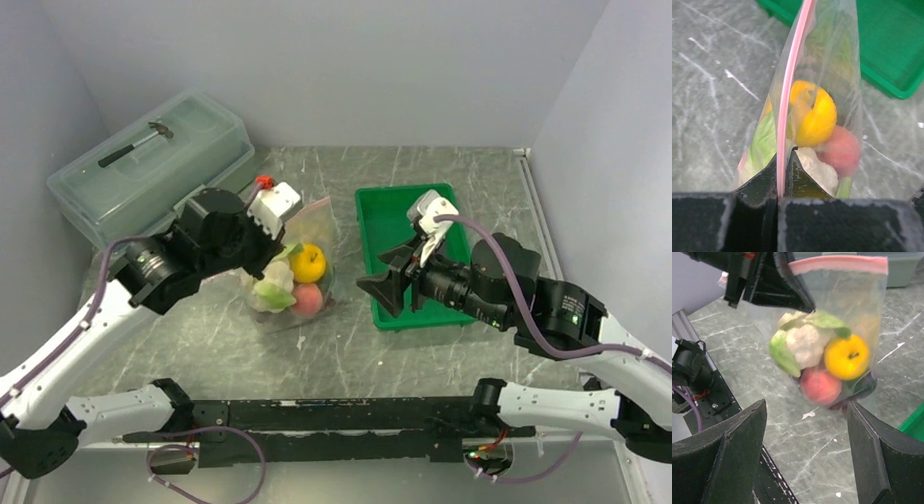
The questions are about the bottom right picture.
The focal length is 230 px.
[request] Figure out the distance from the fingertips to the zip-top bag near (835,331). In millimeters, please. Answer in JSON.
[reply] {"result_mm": 212}
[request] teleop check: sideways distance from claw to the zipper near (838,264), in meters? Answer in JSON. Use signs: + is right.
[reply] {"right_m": 0.028}
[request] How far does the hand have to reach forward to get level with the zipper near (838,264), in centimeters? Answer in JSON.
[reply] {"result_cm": 14.5}
